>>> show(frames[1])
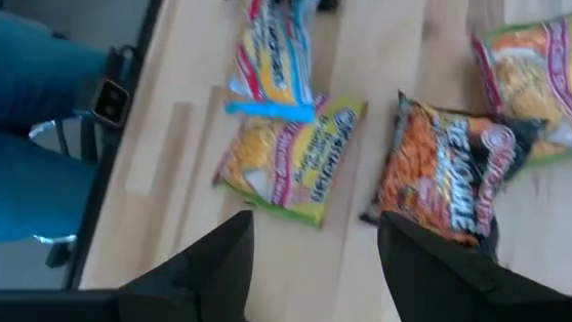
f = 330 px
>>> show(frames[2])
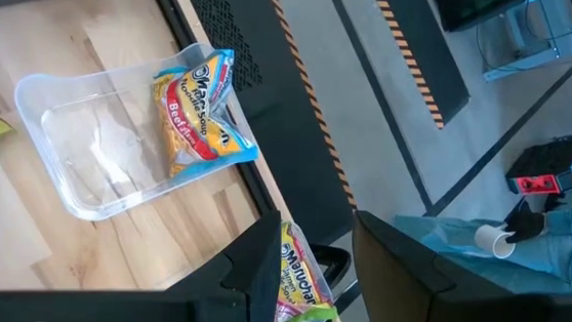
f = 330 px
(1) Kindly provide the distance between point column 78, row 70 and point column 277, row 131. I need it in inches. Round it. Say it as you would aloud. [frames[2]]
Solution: Forty-one inches.
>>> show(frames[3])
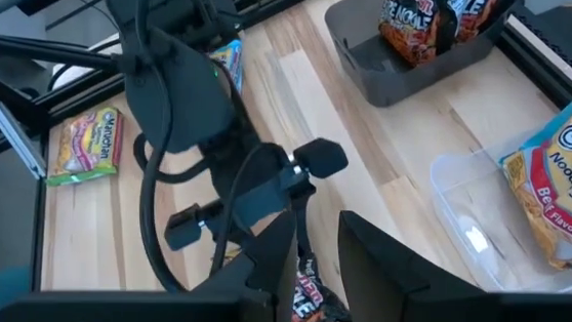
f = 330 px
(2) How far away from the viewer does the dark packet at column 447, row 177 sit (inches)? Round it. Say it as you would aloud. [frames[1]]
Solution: Eleven inches.
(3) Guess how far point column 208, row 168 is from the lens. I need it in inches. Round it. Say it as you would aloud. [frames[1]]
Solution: Fourteen inches.
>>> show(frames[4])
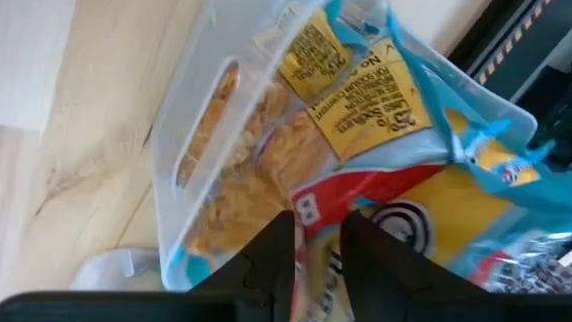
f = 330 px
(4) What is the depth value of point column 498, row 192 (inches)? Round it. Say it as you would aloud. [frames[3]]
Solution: Fourteen inches.
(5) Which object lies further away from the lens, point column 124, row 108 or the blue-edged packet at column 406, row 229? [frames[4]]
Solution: Point column 124, row 108.
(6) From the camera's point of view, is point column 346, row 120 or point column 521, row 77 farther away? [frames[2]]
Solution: Point column 521, row 77.
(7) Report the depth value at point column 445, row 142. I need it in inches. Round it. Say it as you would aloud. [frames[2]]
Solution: Eighty inches.
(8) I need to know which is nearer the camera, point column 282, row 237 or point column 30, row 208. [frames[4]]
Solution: Point column 282, row 237.
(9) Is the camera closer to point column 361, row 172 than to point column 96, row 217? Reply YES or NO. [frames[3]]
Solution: YES.
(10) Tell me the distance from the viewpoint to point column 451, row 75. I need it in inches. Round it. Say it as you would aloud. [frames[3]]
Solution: Seventeen inches.
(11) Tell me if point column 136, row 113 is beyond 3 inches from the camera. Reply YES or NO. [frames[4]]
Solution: YES.
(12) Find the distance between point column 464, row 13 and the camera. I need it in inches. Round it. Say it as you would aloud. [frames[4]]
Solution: Nine inches.
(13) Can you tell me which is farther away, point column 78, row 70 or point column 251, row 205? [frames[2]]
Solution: Point column 251, row 205.
